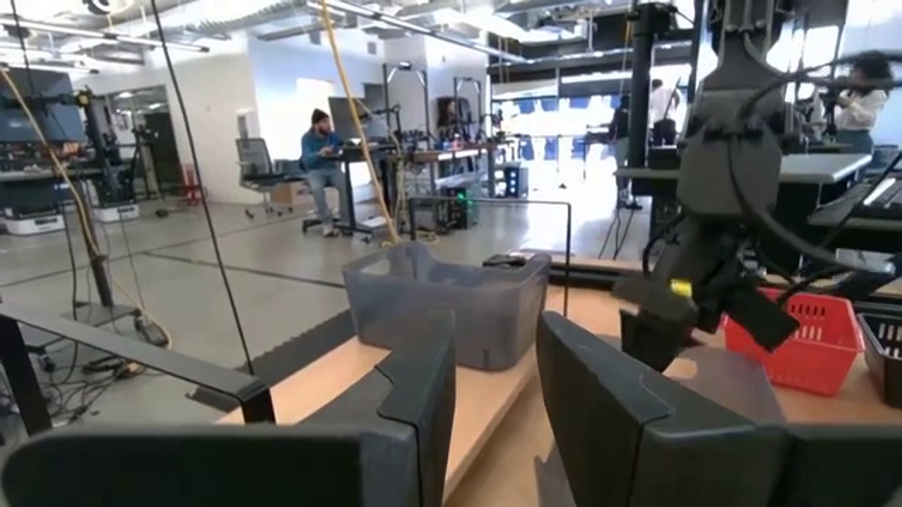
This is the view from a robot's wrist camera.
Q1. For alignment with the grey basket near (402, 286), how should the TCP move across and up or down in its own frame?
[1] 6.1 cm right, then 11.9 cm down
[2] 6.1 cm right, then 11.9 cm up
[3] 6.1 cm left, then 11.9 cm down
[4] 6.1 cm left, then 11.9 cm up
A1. [3]

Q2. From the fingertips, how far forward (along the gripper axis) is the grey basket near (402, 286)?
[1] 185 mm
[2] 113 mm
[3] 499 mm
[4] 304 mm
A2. [4]

